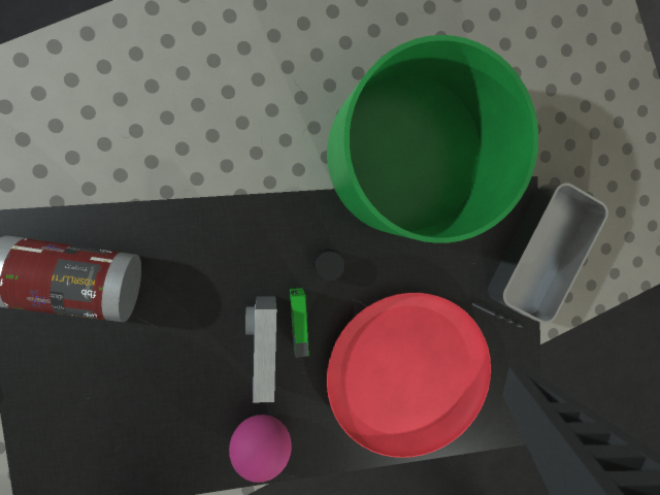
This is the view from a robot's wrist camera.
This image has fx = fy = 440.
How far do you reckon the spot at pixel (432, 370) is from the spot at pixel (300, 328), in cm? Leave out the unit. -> 17.9
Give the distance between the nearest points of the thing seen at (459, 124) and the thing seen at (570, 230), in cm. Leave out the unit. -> 7.4
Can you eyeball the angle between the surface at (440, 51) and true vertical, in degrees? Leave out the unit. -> 0
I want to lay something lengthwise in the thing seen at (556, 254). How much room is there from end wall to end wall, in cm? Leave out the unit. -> 15.0
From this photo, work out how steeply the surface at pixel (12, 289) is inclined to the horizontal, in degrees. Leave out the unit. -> 14
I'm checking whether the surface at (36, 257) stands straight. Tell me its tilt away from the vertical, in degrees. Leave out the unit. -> 48
